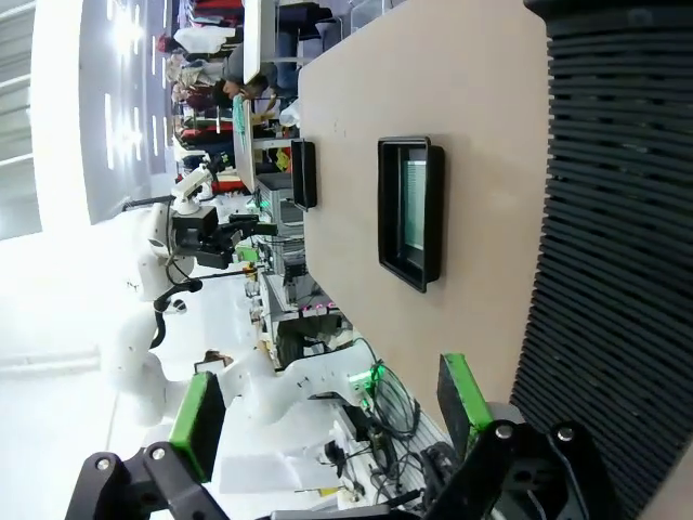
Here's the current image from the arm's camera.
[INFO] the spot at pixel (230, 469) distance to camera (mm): 1272
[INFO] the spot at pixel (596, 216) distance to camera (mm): 237
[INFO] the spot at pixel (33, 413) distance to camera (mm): 3119
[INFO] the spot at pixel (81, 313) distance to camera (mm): 3771
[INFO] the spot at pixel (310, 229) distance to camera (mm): 1076
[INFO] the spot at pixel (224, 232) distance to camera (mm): 647
